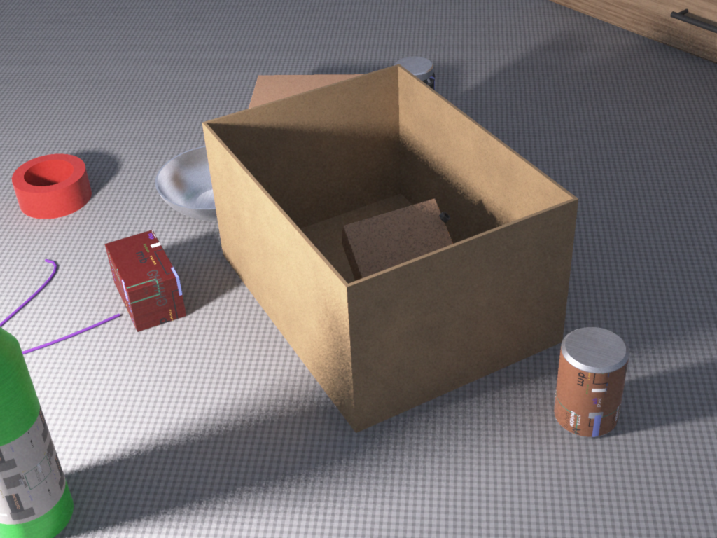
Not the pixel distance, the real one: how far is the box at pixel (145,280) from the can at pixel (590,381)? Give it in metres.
About 0.58 m, straight-line.
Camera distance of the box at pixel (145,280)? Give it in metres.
It's about 1.30 m away.
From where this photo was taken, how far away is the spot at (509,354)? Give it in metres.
The depth is 1.23 m.
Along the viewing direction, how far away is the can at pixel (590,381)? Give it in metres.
About 1.09 m.
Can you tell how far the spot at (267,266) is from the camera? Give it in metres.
Estimated at 1.27 m.
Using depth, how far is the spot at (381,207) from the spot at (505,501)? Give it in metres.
Best guess: 0.57 m.
